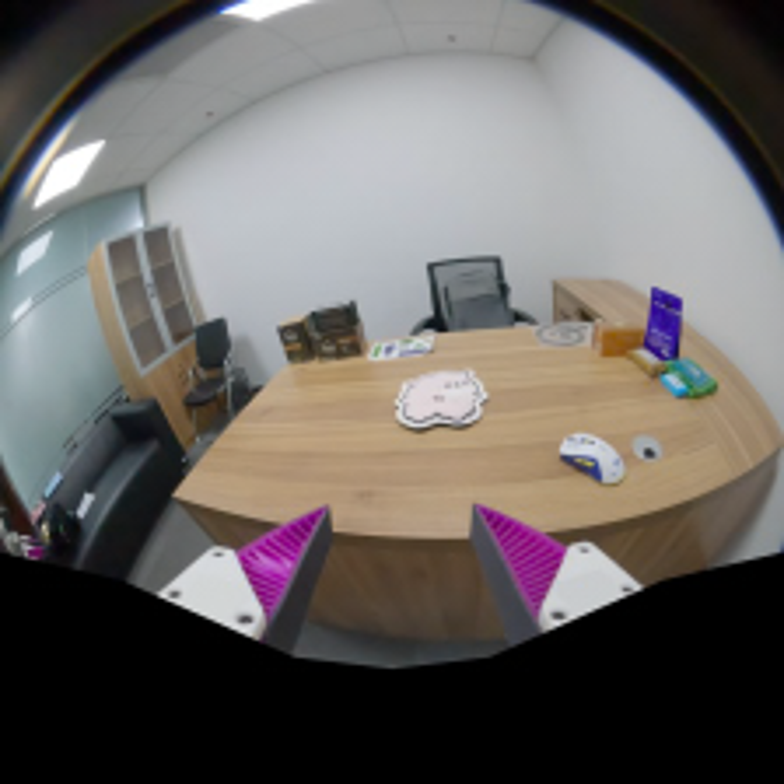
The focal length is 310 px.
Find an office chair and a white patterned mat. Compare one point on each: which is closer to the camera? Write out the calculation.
Office chair: at (470, 295), depth: about 145.6 cm
White patterned mat: at (446, 400), depth: about 63.3 cm
Depths: 63.3 < 145.6
Closer: white patterned mat
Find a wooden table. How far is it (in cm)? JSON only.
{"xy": [351, 463], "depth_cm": 53.4}
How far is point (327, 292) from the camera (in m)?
2.074
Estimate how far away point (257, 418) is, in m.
0.746
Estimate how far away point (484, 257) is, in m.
1.526
